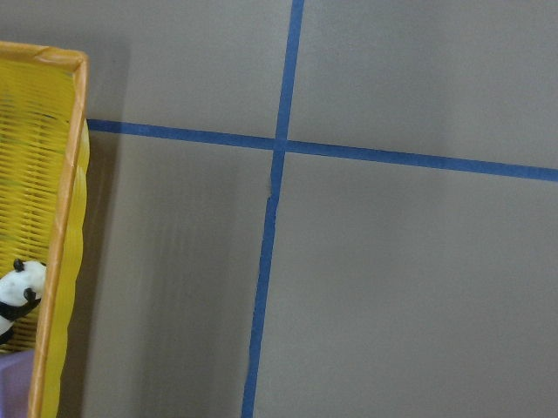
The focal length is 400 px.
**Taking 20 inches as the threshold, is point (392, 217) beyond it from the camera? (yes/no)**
no

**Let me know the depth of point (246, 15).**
The depth of point (246, 15) is 13.7 inches.

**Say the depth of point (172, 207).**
The picture puts point (172, 207) at a depth of 13.8 inches.

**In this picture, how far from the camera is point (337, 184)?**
The z-distance from the camera to point (337, 184) is 13.5 inches.

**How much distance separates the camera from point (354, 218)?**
The estimated depth of point (354, 218) from the camera is 13.5 inches.

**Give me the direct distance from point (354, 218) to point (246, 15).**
The distance from point (354, 218) to point (246, 15) is 7.8 inches.

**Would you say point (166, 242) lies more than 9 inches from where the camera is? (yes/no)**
yes

